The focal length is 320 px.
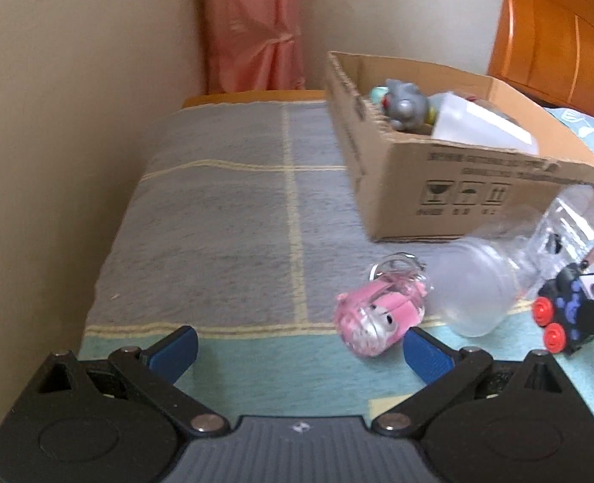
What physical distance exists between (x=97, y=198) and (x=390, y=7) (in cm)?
100.7

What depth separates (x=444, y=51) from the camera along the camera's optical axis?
88.0cm

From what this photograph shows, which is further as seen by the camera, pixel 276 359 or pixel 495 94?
pixel 495 94

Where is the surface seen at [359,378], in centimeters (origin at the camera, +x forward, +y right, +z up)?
(14.4, 3.1, -6.7)

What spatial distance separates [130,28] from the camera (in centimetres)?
29.3

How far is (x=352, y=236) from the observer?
0.207m

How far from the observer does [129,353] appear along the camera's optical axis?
0.283ft

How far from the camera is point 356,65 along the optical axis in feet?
1.086

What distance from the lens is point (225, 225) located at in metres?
0.210

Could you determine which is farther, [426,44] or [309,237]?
[426,44]

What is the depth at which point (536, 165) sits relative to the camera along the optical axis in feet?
0.526

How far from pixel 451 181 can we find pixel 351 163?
88 millimetres

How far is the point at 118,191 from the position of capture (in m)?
0.320

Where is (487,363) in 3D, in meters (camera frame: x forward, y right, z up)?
(0.077, 0.057, -0.036)

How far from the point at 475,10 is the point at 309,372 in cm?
121.8

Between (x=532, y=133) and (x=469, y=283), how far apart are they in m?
0.291

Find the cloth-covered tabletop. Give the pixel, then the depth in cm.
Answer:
[218,232], 20.6 cm

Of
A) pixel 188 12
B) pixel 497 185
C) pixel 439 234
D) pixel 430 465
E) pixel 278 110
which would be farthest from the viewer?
pixel 188 12

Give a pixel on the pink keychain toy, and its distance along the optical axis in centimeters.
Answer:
(378, 319), 13.8 centimeters
